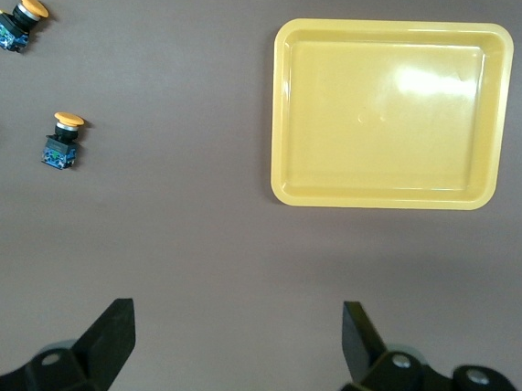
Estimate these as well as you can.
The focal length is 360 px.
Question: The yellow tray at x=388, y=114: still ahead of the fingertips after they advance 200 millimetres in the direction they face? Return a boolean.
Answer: true

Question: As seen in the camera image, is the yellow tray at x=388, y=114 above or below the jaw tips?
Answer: The yellow tray at x=388, y=114 appears above the jaw tips in the camera image.

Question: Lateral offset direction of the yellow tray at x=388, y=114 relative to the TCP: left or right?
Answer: Right, judging by the image.

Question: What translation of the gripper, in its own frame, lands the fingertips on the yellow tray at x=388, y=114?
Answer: The gripper should go 199 millimetres right, 114 millimetres up and 382 millimetres forward.

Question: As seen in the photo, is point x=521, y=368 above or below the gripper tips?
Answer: Point x=521, y=368 appears below the gripper tips in the photo.

